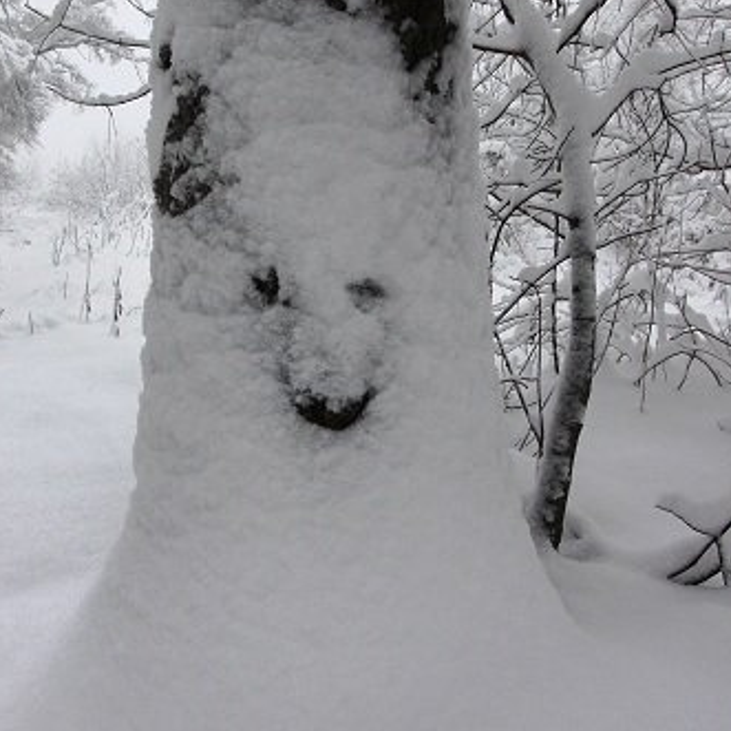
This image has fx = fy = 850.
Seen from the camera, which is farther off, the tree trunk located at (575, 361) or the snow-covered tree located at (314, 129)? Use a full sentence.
In this photo, of the tree trunk located at (575, 361) and the snow-covered tree located at (314, 129), the more distant one is the tree trunk.

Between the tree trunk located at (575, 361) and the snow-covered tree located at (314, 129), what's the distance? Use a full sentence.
The real-world distance between the tree trunk located at (575, 361) and the snow-covered tree located at (314, 129) is approximately 0.86m.

